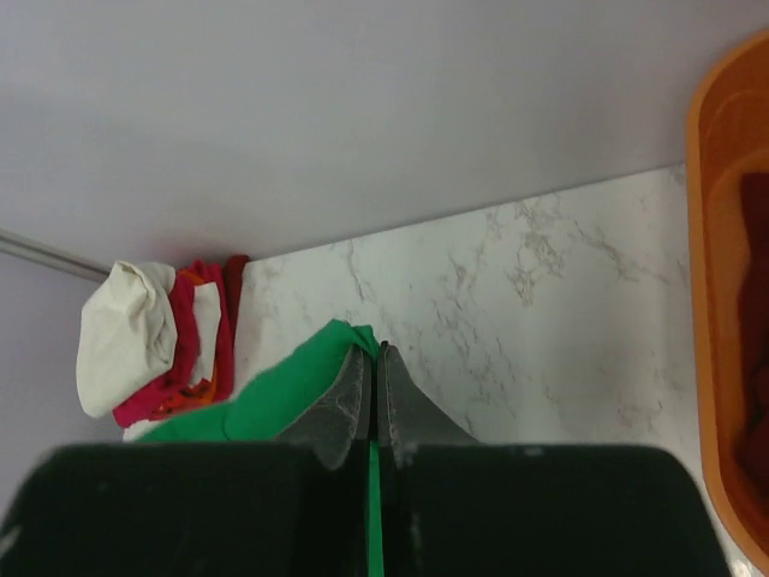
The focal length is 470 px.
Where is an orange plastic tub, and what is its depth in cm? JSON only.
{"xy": [727, 125], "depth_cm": 39.2}
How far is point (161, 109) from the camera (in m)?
0.460
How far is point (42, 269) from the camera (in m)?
0.817
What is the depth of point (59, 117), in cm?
47.6
